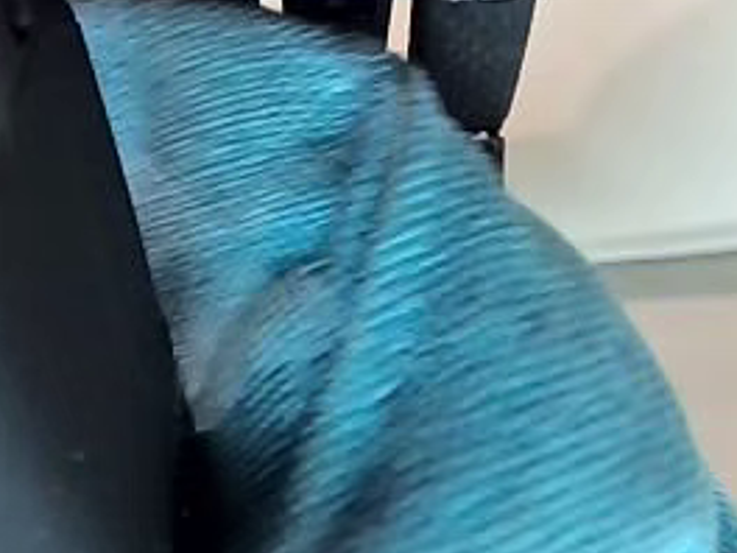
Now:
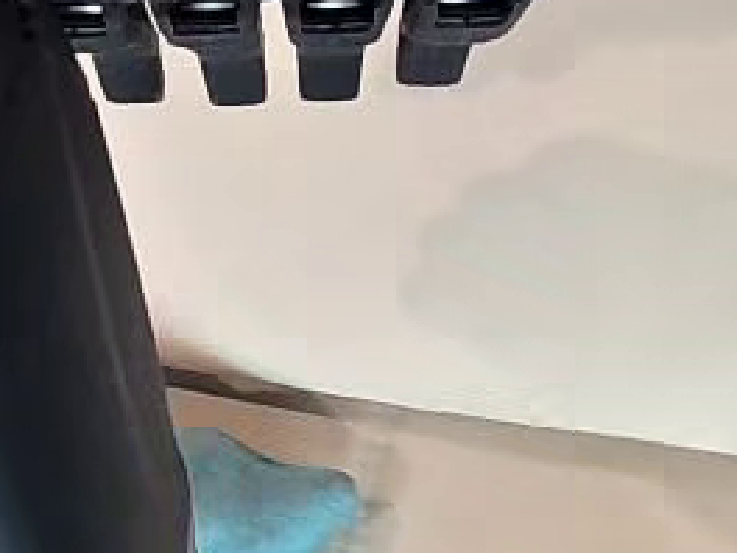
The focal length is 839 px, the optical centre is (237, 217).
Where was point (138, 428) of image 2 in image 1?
on the gripper
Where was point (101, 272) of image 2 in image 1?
on the gripper
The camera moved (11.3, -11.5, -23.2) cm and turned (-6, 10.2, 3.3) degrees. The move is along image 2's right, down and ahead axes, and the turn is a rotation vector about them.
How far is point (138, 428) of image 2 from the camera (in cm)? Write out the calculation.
Same point in image 1: it moves with the camera, so can't triangulate
Depth ≈ 6.5 cm
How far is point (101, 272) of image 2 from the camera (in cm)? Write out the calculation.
Same point in image 1: it moves with the camera, so can't triangulate
Depth ≈ 6.2 cm
